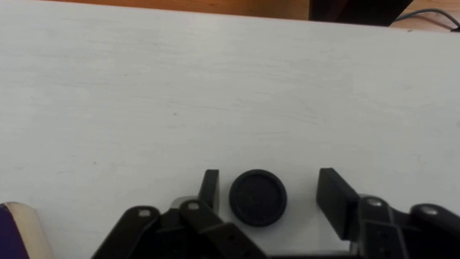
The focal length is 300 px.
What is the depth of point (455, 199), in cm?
17.3
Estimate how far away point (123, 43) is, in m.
0.189
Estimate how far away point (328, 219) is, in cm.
15.6
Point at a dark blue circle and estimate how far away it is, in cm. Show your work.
Pixel: (257, 197)
Edge pixels: (228, 198), (286, 198)
Size in the image = 286 - 228 = 58 px
Real size ~ 3.1 cm
Distance = focal length * real size / size in the image = 300 * 3.1 / 58 = 16.0 cm
